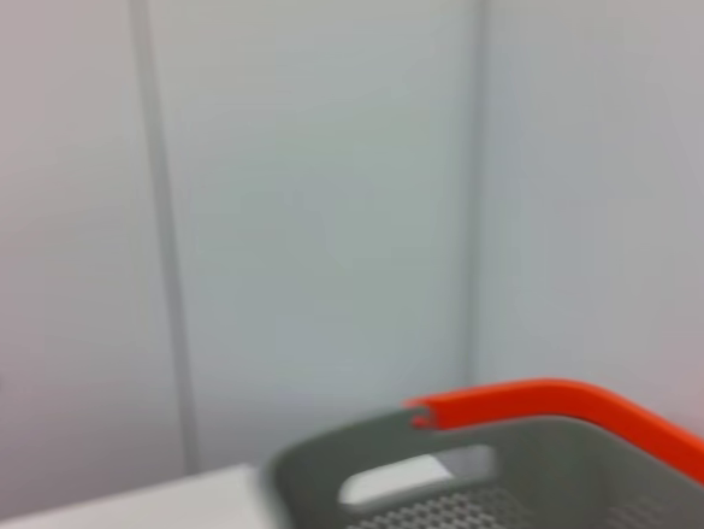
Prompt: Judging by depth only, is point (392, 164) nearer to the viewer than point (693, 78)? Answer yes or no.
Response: No.

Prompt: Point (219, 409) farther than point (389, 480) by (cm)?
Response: 12.9 centimetres.

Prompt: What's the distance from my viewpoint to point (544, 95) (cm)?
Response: 60.8 centimetres.

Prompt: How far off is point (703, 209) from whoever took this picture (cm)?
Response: 46.6 centimetres.

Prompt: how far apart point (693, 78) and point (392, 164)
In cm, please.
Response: 33.5 centimetres.

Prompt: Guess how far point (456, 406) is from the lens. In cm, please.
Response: 48.1 centimetres.

